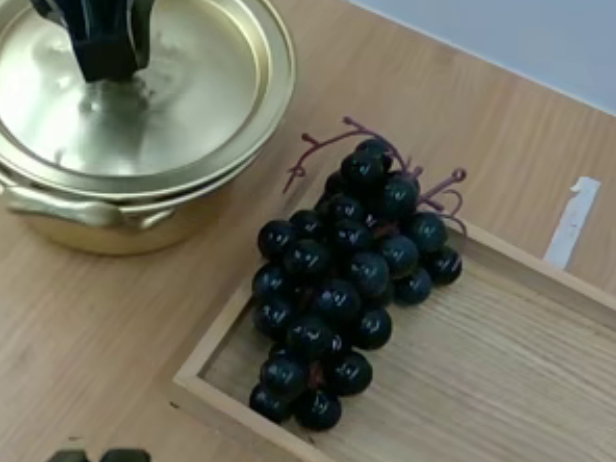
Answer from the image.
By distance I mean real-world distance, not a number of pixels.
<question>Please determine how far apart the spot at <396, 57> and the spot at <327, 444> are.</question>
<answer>Looks like 10.6 in.</answer>
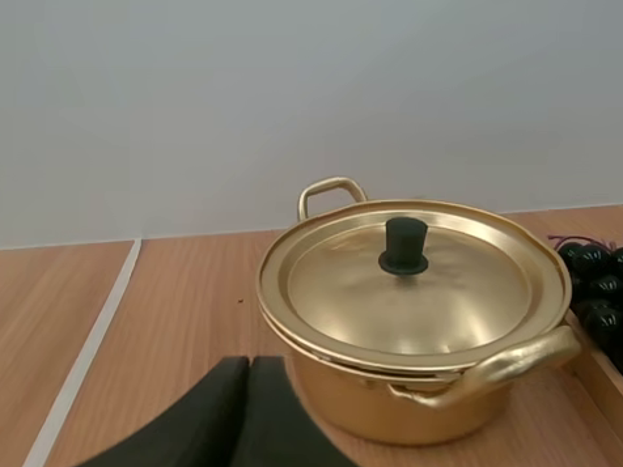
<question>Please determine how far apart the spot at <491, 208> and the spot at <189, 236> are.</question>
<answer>Looks like 11.7 in.</answer>
